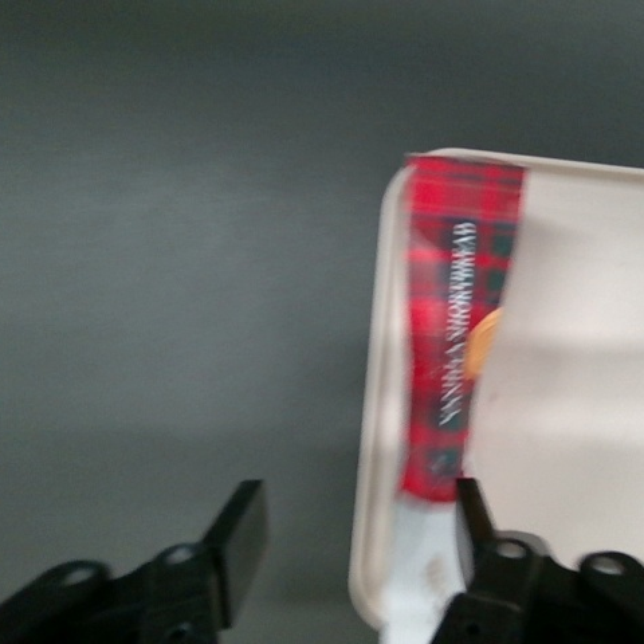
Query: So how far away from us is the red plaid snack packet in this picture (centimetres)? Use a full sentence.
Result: From where the picture was taken, the red plaid snack packet is about 16.7 cm away.
